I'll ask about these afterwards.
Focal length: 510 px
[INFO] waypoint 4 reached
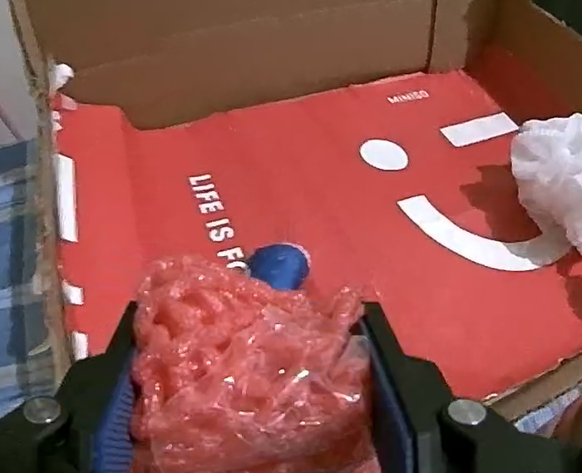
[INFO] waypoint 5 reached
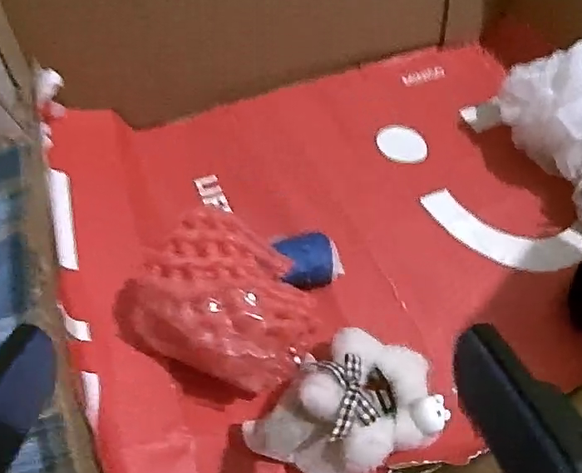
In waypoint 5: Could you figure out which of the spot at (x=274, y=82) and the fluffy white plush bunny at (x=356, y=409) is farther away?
the spot at (x=274, y=82)
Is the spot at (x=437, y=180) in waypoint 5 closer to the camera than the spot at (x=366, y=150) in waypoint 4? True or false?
true
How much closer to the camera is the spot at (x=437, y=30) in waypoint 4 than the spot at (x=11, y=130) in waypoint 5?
85.5 cm
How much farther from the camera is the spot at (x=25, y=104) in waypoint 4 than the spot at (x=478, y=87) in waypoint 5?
82.9 cm
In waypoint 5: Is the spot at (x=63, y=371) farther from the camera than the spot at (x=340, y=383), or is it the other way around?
the spot at (x=340, y=383)
